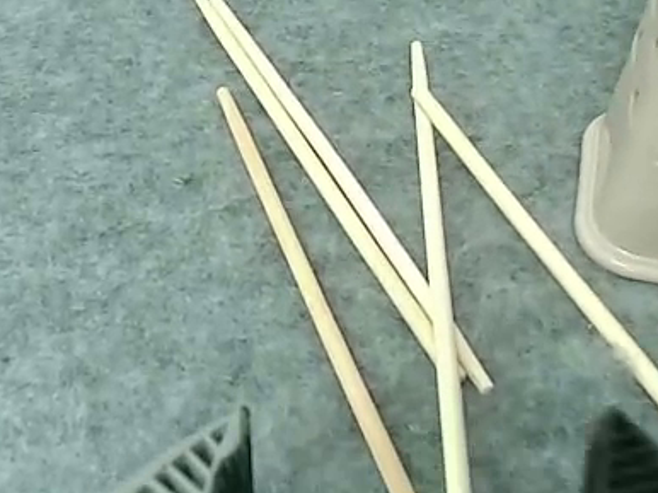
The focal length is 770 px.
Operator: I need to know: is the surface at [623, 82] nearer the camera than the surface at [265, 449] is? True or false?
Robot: False.
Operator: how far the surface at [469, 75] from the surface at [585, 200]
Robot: 7.0 centimetres.
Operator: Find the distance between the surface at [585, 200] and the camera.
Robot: 24.7 centimetres.
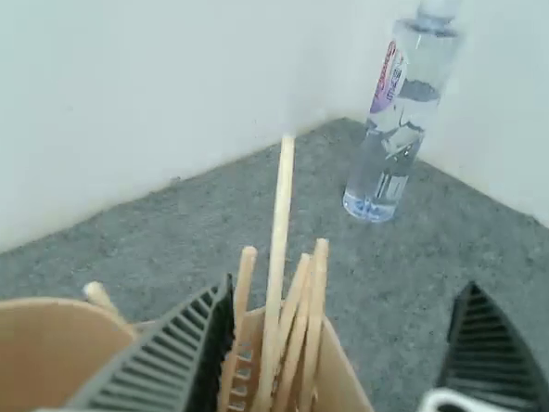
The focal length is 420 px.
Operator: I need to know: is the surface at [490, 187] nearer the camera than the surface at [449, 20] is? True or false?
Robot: False.
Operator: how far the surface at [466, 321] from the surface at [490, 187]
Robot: 51.7 centimetres.
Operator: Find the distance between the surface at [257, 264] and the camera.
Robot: 40.4 centimetres.
